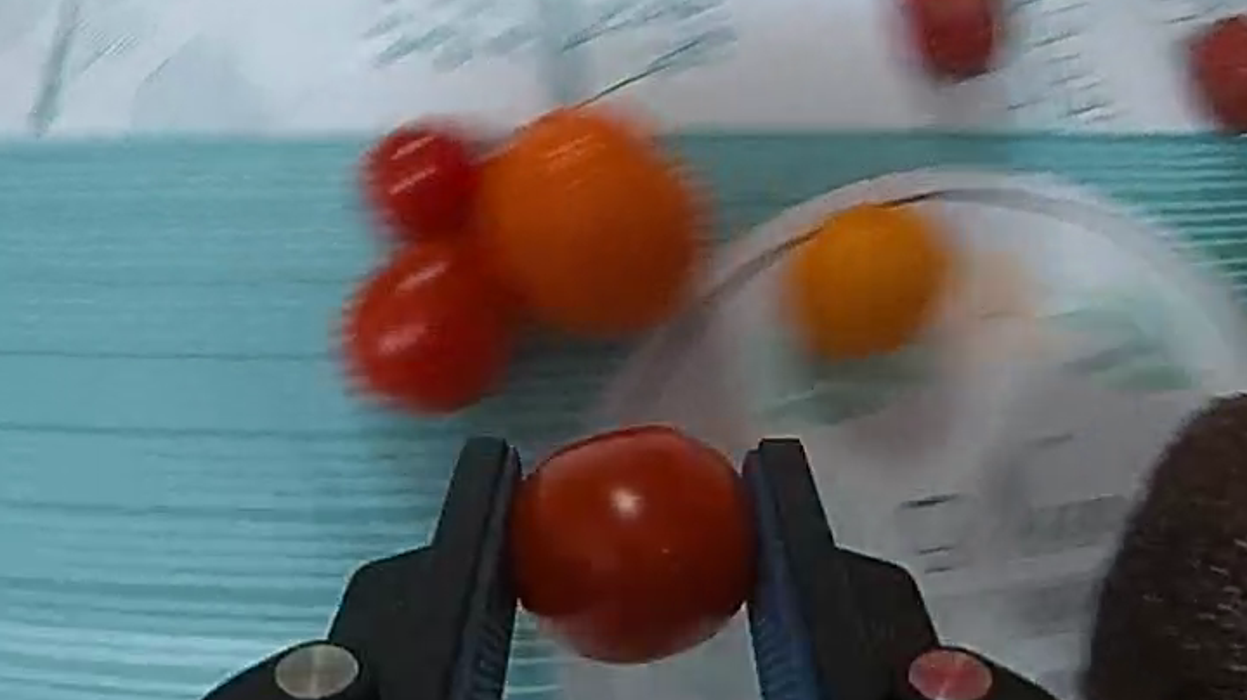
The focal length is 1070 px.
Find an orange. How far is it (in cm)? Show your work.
Position in the image: (585, 215)
Edge pixels: (510, 139), (672, 310)
Span in the image = sqrt((672 - 510)^2 + (310 - 139)^2) = 236 px
Actual span ≈ 4.5 cm
Depth = focal length * actual span / span in the image = 1070 * 4.5 / 236 = 20.4 cm
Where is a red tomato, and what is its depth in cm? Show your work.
Position in the image: (430, 326)
Edge pixels: (360, 382), (494, 284)
Span in the image = sqrt((494 - 360)^2 + (382 - 284)^2) = 166 px
Actual span ≈ 3.2 cm
Depth = focal length * actual span / span in the image = 1070 * 3.2 / 166 = 20.6 cm
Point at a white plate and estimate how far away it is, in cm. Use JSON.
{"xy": [989, 458], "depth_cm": 22.2}
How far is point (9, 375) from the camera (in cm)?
20.3
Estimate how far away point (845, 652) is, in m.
0.085
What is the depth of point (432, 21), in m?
0.253
